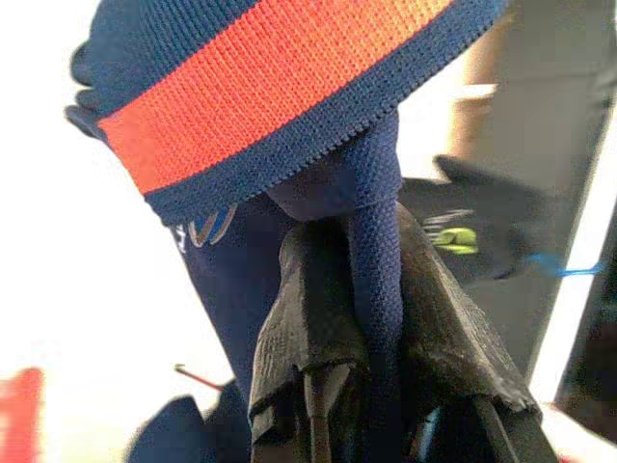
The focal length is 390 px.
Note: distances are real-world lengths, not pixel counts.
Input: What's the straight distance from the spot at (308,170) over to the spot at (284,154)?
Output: 6 millimeters
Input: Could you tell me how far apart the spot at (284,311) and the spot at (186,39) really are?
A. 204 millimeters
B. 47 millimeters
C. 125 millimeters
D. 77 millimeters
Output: B.
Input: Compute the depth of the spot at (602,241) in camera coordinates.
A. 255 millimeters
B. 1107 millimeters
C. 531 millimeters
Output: C.
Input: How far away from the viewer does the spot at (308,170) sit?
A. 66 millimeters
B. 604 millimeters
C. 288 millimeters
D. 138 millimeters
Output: A.
